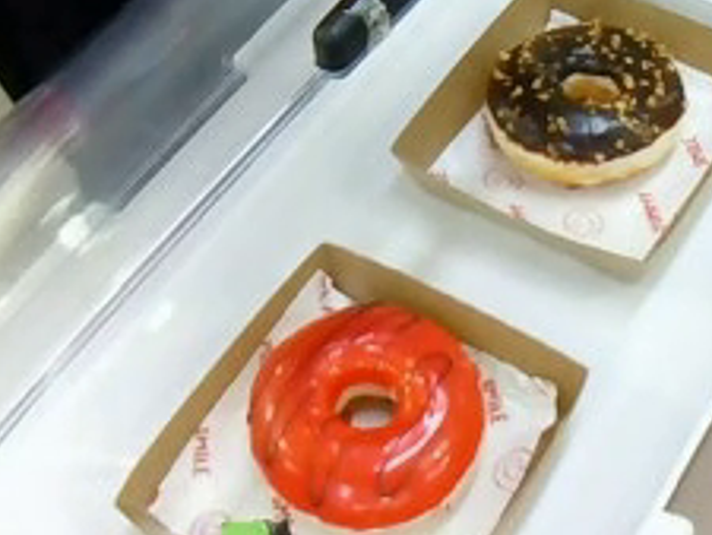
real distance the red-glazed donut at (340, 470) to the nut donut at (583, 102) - 211 millimeters
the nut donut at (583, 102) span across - 92 millimeters
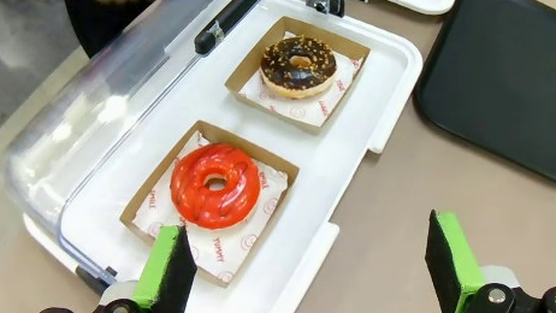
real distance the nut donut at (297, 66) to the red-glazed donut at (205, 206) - 211 millimeters
